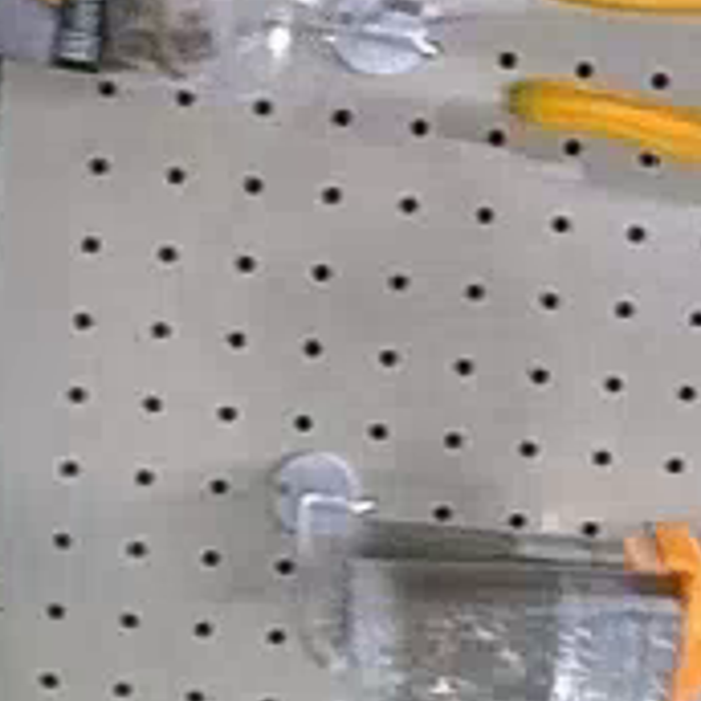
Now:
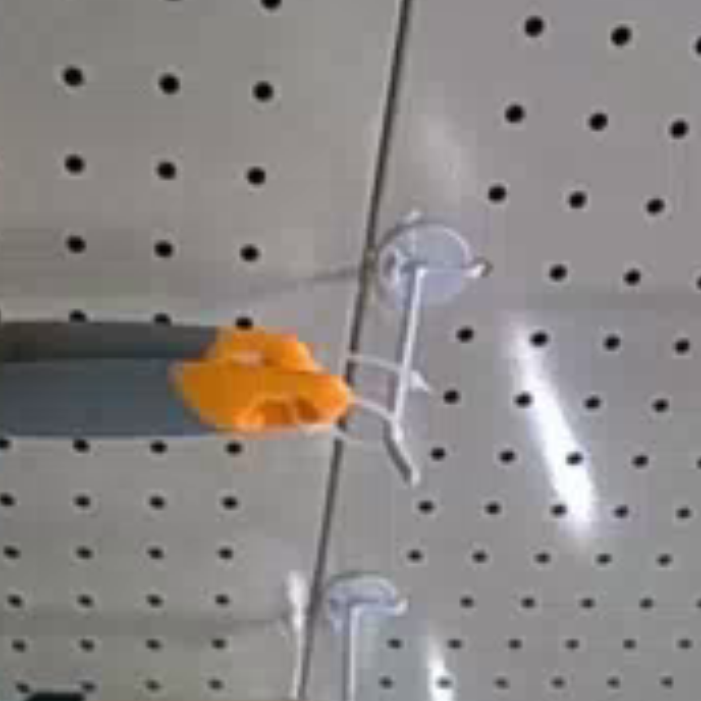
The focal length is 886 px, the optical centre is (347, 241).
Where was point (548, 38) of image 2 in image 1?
out of view
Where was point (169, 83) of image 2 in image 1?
out of view
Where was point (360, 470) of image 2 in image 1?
out of view
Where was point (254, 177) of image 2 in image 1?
out of view
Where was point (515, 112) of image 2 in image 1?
out of view
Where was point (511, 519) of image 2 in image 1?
out of view
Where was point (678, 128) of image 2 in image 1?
out of view
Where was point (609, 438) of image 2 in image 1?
out of view
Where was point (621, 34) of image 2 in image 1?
out of view
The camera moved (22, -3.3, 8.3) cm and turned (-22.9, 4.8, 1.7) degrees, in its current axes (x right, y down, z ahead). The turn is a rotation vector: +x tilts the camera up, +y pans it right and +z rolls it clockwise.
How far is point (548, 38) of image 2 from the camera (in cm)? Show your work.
In image 1: out of view, so can't triangulate
Depth by eye ≈ 28.7 cm
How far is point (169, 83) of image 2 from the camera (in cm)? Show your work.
In image 1: out of view, so can't triangulate
Depth by eye ≈ 28.5 cm
